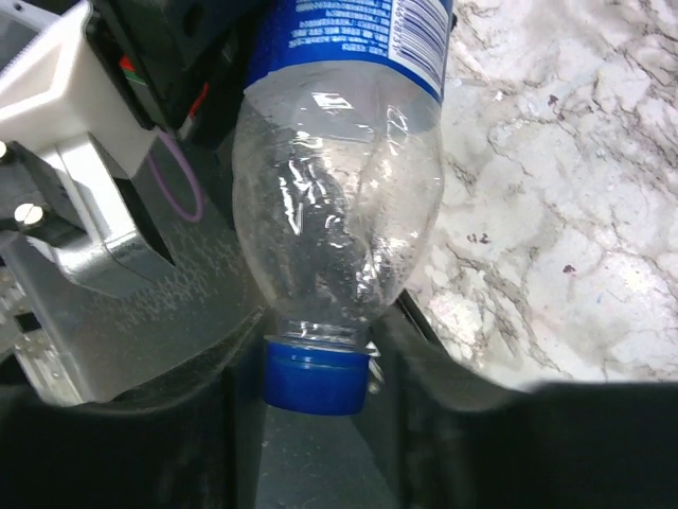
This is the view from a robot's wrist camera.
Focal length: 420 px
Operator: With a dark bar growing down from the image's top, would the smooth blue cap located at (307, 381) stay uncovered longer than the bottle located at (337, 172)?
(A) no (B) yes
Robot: (B)
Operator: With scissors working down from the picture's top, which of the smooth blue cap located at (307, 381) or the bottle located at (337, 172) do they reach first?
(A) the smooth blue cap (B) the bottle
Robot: (B)
